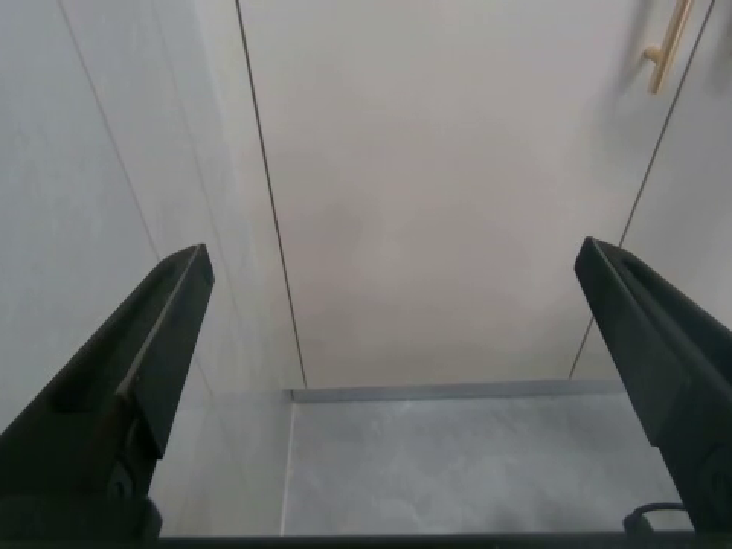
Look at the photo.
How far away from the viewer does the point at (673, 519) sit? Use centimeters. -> 71.3 centimeters
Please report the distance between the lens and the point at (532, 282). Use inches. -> 24.1 inches
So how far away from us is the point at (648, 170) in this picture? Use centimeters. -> 51.4 centimeters
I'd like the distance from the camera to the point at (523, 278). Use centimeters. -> 60.4 centimeters
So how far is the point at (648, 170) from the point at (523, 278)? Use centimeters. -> 17.6 centimeters
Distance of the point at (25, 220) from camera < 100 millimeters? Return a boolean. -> False
